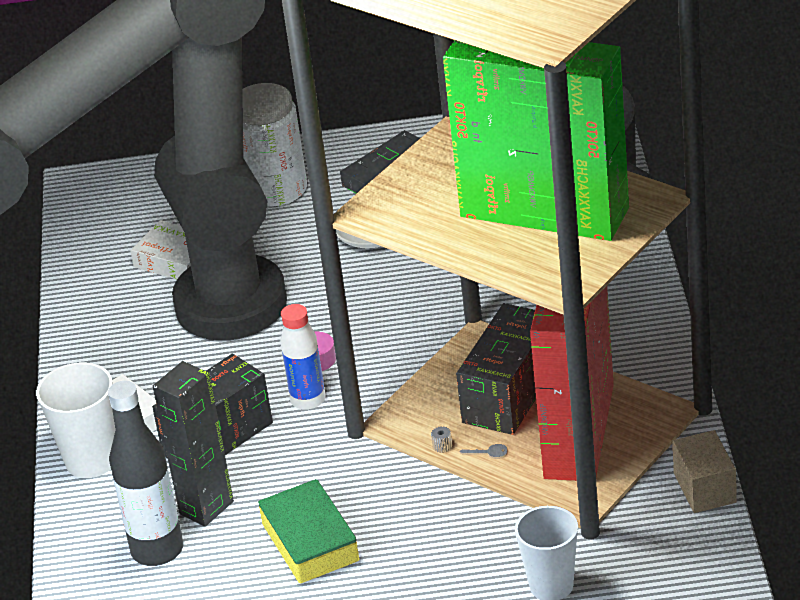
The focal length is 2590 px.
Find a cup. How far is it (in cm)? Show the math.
Position in the image: (79, 416)
Edges: (72, 364), (79, 477)
Span in the image = √((79 - 72)² + (477 - 364)²) = 113 px
Real span ≈ 13.0 cm
Depth = focal length · real span / span in the image = 2590 · 13.0 / 113 = 298.0 cm
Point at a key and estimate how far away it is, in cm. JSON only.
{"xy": [491, 451], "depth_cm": 292.9}
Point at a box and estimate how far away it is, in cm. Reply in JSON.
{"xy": [519, 138], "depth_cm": 268.0}
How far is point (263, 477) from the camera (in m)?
2.946
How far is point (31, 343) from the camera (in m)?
4.577
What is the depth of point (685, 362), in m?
3.029
